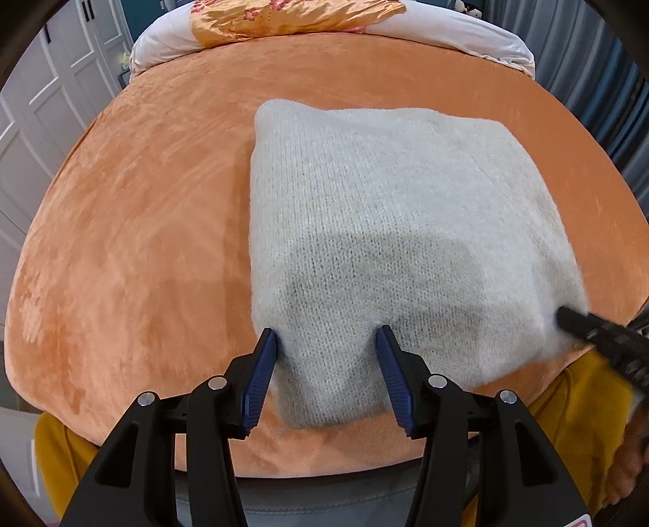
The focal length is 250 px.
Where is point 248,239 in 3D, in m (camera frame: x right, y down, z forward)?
(-0.065, -0.027, 0.202)

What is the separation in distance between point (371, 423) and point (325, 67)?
1.789 ft

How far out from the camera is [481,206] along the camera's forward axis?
0.143 meters

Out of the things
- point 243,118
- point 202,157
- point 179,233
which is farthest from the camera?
point 243,118

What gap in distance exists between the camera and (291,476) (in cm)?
12.9

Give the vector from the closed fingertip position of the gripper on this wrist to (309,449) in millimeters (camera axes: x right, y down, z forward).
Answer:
(-10, 83, 7)

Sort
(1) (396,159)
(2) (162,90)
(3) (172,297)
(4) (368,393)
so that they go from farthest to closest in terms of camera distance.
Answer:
1. (2) (162,90)
2. (3) (172,297)
3. (1) (396,159)
4. (4) (368,393)

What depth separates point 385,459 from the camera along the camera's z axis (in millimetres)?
134

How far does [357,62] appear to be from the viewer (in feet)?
1.264

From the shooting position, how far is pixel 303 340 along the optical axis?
114 millimetres

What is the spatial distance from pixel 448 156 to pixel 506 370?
159mm

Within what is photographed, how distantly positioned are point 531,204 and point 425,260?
0.125 m

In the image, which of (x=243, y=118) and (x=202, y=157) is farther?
(x=243, y=118)

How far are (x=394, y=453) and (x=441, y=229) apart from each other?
15.0 centimetres

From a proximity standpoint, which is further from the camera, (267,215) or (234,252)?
(234,252)

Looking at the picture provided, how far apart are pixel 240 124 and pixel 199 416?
0.338m

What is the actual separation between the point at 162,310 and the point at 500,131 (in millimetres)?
358

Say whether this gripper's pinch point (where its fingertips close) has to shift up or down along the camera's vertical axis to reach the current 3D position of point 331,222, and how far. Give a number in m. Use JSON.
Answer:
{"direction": "up", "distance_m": 0.060}

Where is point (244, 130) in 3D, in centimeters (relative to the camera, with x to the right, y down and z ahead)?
(-10.4, -18.3, 27.4)

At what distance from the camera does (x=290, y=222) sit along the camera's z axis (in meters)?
0.131

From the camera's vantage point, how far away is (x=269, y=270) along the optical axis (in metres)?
0.126

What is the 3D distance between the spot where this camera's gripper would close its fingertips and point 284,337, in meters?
0.024

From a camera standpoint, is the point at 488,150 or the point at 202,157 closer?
the point at 488,150

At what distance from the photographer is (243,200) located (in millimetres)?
221

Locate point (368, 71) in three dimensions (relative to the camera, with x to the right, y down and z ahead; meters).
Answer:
(0.080, -0.377, 0.356)

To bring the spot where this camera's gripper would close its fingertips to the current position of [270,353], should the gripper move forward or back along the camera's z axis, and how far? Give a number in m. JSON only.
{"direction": "back", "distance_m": 0.026}

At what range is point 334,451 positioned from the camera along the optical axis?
0.137 meters
